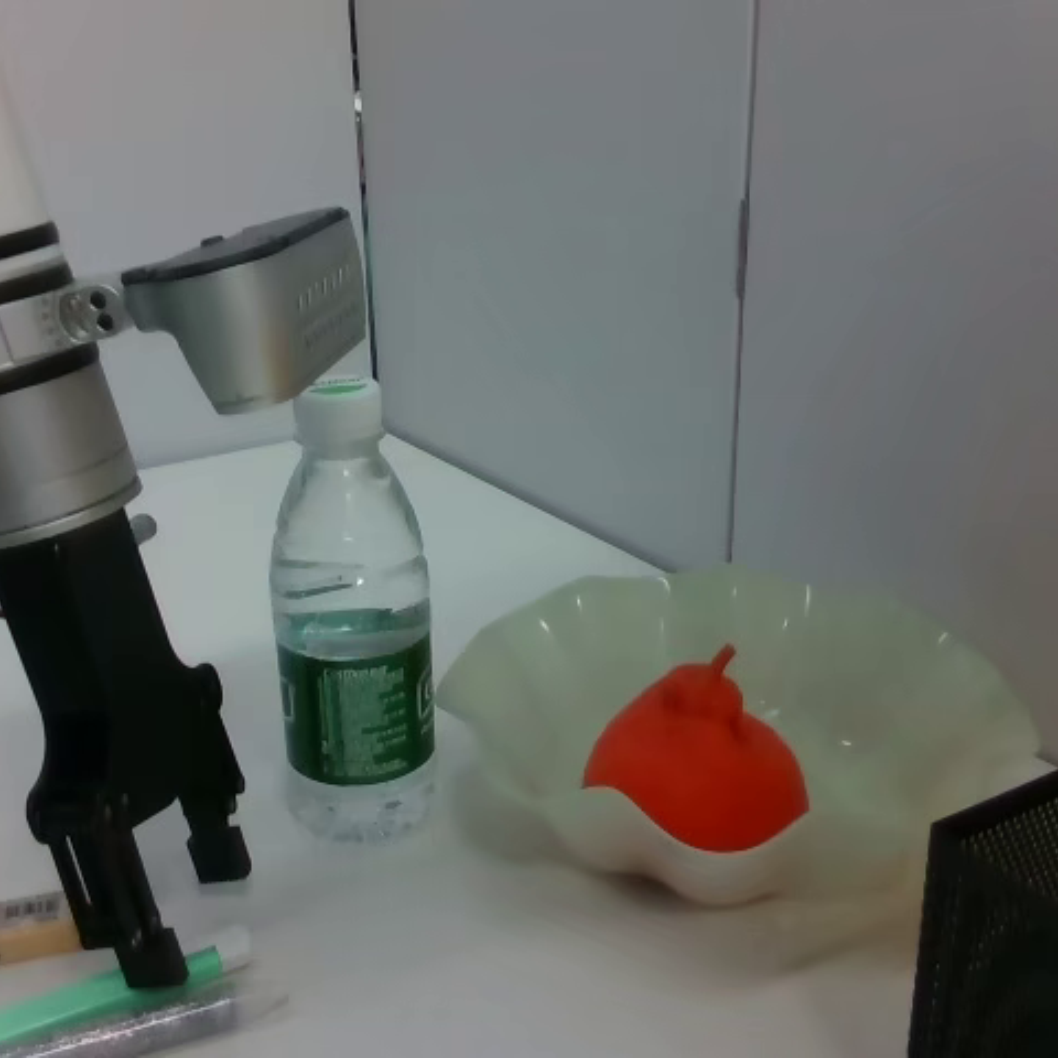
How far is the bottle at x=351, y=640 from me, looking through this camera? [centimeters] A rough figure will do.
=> 49 centimeters
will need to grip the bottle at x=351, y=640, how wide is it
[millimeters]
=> 59 millimeters
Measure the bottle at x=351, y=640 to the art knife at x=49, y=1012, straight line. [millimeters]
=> 156 millimeters
